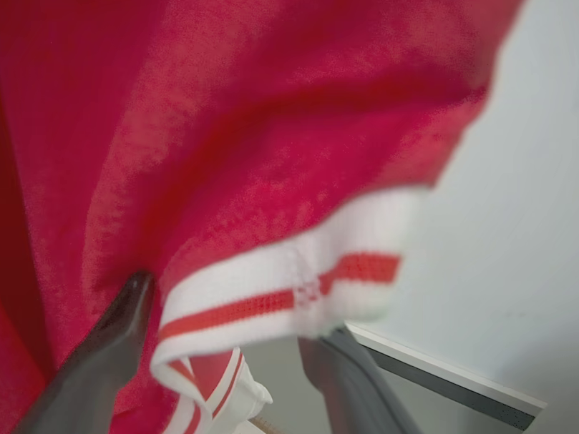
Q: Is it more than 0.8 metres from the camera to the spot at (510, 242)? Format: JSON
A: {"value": false}
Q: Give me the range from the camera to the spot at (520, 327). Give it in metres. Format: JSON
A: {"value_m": 0.534}
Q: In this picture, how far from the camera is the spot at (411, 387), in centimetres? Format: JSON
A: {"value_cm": 63.9}
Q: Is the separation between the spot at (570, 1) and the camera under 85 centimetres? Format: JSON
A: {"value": true}
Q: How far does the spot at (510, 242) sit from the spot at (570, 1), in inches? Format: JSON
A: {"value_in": 10.3}
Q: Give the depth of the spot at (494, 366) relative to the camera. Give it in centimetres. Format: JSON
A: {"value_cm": 57.9}
